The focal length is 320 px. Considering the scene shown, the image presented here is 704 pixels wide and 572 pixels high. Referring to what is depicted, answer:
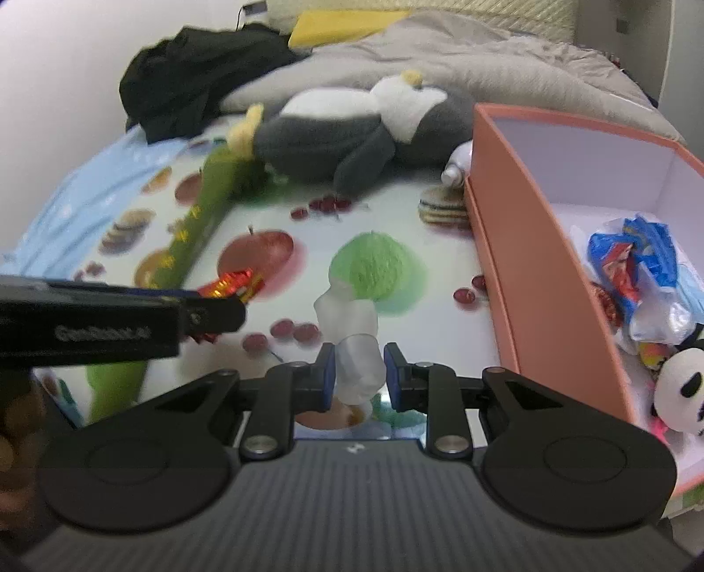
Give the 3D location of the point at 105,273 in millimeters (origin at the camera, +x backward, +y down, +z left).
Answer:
(-332, 4, 326)

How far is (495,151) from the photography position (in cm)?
23.5

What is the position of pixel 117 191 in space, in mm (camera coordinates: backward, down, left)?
(-498, -156, 466)

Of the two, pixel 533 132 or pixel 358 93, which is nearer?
pixel 533 132

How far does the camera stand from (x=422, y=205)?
1.204 feet

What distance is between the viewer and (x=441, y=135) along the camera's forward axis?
1.161ft

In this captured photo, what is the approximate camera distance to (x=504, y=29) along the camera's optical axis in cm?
130.0

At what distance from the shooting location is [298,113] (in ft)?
1.110

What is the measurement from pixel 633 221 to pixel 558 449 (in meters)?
0.300

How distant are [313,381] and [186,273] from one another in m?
0.281

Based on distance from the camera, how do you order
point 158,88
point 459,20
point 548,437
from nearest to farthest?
1. point 548,437
2. point 158,88
3. point 459,20

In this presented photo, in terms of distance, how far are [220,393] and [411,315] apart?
200 mm

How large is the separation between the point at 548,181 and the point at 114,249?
569 mm

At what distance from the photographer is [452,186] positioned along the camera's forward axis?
1.181ft

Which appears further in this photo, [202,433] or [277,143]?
[277,143]

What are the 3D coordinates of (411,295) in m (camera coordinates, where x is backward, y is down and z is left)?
(-0.274, 0.021, -0.046)

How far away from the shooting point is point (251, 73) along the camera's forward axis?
0.670 meters

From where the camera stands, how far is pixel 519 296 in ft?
0.624

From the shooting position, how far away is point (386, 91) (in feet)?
1.201

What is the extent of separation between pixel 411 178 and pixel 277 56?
0.637m

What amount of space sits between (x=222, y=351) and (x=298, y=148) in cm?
22.6

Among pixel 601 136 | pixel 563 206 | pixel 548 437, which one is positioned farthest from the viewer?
pixel 563 206

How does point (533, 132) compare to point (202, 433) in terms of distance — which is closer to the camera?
point (202, 433)
